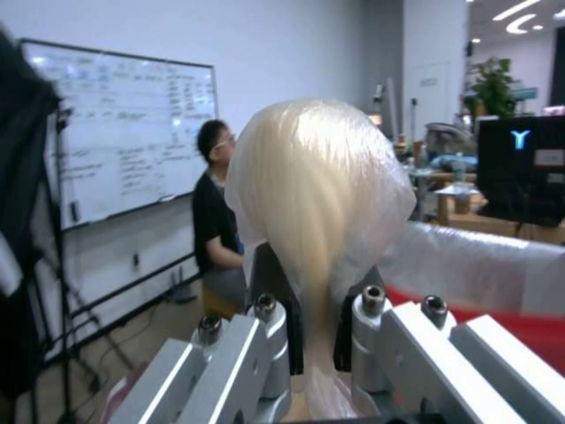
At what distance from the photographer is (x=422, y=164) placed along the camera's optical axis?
8.730 ft

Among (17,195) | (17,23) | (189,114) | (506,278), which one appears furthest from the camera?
(189,114)

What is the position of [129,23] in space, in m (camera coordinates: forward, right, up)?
(2.147, -1.154, 1.097)

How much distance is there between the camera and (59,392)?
1.75m

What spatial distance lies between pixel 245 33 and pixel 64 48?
68.90 inches

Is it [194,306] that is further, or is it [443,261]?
[194,306]

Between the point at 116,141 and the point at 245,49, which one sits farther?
the point at 245,49

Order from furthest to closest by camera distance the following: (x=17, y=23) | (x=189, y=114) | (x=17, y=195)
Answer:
(x=189, y=114) → (x=17, y=23) → (x=17, y=195)

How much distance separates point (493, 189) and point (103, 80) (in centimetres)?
246.1

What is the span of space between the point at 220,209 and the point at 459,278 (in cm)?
145.4

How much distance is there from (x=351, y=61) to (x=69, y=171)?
14.773 feet

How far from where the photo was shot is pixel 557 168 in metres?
1.27

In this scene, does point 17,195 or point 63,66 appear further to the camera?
point 63,66

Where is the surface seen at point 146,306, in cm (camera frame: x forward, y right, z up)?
(255.4, -121.0, -61.1)

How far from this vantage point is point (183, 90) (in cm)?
247.7

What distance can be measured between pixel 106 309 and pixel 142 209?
664mm

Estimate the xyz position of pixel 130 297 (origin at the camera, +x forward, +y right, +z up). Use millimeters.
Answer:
(2433, -1290, -522)

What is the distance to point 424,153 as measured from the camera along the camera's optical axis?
8.726 feet

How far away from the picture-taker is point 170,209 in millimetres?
2693

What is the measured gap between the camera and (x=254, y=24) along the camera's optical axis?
10.353ft

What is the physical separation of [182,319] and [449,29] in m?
5.30

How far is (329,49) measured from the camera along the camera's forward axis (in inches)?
174.58

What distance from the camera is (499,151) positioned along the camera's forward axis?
55.14 inches
